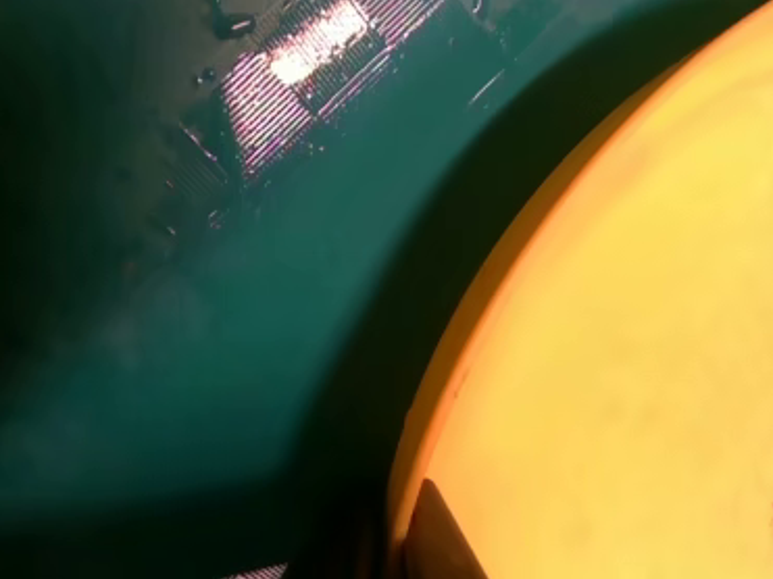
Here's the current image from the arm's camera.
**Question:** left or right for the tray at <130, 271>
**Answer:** Left, I think.

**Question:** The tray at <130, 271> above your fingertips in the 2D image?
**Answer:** Yes.

